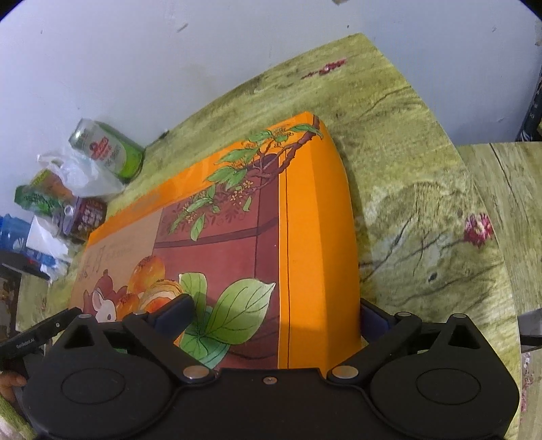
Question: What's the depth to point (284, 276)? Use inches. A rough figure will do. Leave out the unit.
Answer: 5

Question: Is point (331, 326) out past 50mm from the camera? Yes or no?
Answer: yes

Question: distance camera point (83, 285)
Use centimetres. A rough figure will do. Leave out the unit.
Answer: 25

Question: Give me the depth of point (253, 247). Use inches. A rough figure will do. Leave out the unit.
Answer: 5

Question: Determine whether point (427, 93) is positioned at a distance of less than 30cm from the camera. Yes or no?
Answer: no

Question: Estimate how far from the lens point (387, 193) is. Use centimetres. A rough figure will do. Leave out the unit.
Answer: 19

